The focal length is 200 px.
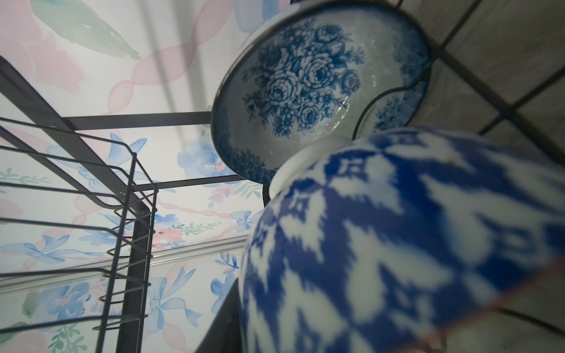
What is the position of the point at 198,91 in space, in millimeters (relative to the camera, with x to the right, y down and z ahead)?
(-98, -114, 283)

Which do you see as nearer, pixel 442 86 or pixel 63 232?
pixel 442 86

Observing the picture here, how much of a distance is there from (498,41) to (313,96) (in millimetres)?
94

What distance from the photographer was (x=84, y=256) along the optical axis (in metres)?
0.589

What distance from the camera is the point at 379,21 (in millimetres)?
88

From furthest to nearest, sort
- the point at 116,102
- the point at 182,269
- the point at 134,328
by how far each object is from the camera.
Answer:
the point at 182,269, the point at 116,102, the point at 134,328

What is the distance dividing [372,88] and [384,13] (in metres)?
0.054

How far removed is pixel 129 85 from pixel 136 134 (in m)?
0.082

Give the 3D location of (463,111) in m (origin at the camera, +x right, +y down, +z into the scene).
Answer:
(0.097, -0.030, 0.097)

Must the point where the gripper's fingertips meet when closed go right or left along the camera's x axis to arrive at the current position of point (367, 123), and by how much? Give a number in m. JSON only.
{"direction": "right", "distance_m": 0.073}

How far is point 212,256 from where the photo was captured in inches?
27.76

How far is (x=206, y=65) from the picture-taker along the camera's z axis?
0.257 m

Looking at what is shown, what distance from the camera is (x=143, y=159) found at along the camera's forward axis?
1.182 feet

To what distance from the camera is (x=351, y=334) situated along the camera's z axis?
0.039 meters

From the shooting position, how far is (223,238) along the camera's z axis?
2.300 ft

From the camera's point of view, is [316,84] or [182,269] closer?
[316,84]

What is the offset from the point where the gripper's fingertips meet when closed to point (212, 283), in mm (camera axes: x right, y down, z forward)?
(-180, 280, 565)

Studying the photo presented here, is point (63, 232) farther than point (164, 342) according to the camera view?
No

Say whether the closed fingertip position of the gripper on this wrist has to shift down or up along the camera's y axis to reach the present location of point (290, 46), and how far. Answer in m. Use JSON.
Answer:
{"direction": "up", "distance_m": 0.124}

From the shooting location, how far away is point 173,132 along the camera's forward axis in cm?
32.6

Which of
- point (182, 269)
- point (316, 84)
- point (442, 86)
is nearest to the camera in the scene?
point (442, 86)

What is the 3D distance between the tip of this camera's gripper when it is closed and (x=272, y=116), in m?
0.118

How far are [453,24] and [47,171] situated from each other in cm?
53.6

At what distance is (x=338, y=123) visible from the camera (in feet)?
0.539

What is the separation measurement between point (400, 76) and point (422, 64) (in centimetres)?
1.5

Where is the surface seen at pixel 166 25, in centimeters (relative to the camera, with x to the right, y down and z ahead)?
(-11.1, -15.7, 21.8)

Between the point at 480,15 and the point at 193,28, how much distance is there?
243mm
